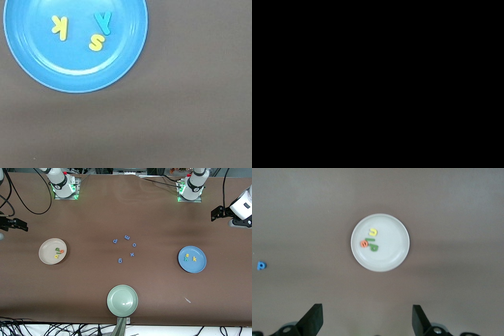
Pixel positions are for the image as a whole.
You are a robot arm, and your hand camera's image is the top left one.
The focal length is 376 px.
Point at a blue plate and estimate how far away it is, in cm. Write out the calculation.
Pixel: (75, 19)
Edges: (3, 20), (148, 20)
Apparent size = 148 - 3 = 145 px
True size ≈ 19.8 cm
Depth = focal length · true size / apparent size = 376 · 19.8 / 145 = 51.3 cm
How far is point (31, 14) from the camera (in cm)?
52.7
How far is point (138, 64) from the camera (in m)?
0.551
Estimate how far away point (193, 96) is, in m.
0.563
